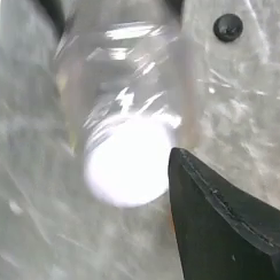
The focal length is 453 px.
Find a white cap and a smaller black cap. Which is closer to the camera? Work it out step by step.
White cap: at (128, 163), depth ~ 19.7 cm
Smaller black cap: at (227, 29), depth ~ 49.3 cm
Depths: 19.7 < 49.3
Answer: white cap
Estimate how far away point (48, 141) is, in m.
0.473
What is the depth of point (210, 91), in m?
0.495
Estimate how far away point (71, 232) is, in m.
0.470
